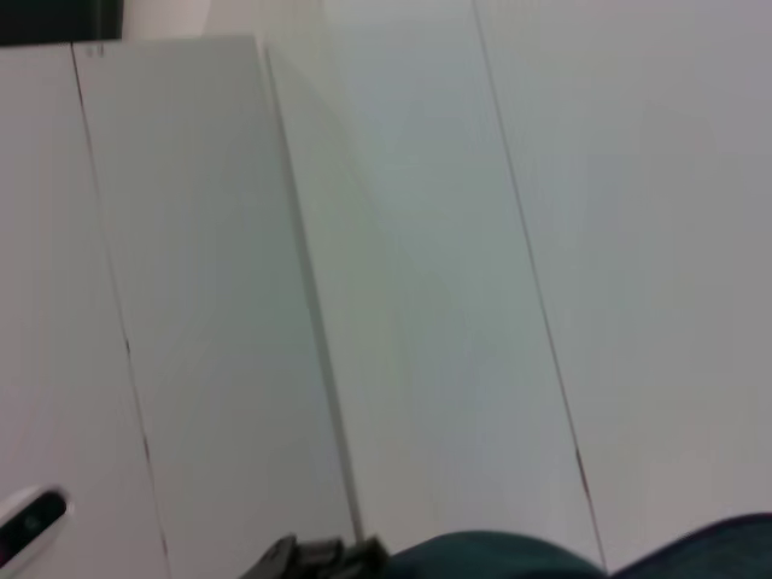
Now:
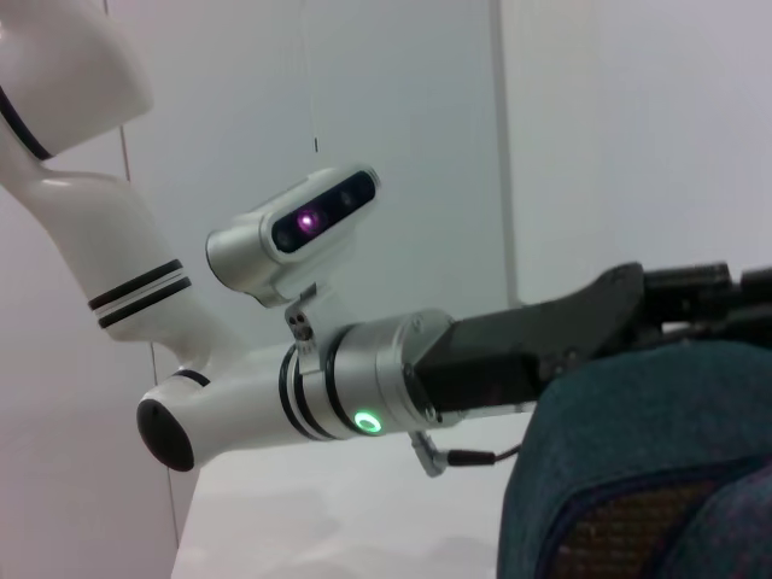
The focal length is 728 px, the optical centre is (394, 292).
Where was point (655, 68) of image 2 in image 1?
[428, 287]
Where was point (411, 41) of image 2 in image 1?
[220, 256]
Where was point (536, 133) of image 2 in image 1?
[346, 334]
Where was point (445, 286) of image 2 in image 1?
[280, 490]
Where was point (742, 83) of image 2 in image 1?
[493, 306]
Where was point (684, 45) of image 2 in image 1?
[445, 270]
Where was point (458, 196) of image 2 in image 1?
[283, 396]
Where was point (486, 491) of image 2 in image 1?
out of view
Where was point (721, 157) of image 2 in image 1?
[490, 368]
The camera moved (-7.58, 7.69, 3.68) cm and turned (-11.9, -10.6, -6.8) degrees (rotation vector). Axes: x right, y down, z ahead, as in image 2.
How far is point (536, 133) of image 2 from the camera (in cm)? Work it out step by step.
Same point in image 1: (346, 334)
Lens distortion: small
With the camera's turn undone = (346, 334) rotated by (11.9, 10.6, 6.8) degrees = (486, 184)
Disparity in y = 184 - 133 = 51 px
Pixels from centre = 184 - 292 = -108 px
Depth = (focal length · move down - pixels from centre · move ahead) / disparity = (728 · 7.69 - (-108) · 3.68) / 51 = (5598.32 - (-397.44)) / 51 = 5995.76 / 51 = 117.6 cm
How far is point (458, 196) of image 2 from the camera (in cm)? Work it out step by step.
Same point in image 1: (283, 396)
Lens distortion: small
With the camera's turn undone = (283, 396) rotated by (11.9, 10.6, 6.8) degrees = (417, 238)
Disparity in y = 238 - 196 = 42 px
Pixels from centre = 238 - 292 = -54 px
Depth = (focal length · move down - pixels from centre · move ahead) / disparity = (728 · 7.69 - (-54) · 3.68) / 42 = (5598.32 - (-198.72)) / 42 = 5797.04 / 42 = 138.0 cm
